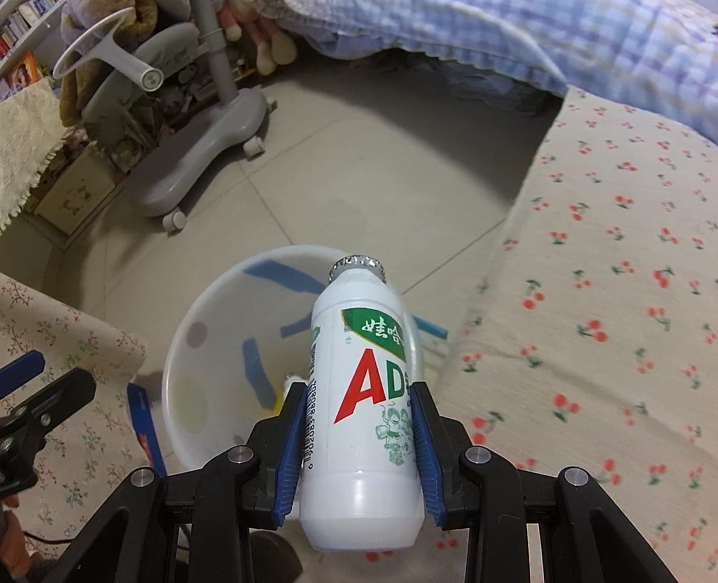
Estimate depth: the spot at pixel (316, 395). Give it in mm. Depth: 88 mm.
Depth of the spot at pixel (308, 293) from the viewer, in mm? I'd estimate 282 mm.
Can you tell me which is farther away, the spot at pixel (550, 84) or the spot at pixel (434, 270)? My answer is the spot at pixel (434, 270).
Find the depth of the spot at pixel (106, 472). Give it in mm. Maybe 348 mm.
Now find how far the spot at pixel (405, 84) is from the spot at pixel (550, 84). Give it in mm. Around 645 mm, point to point.
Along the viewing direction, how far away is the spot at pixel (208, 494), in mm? Roughly 51 mm from the viewpoint.
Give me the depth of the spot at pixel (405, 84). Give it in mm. It's roughly 885 mm from the lens.
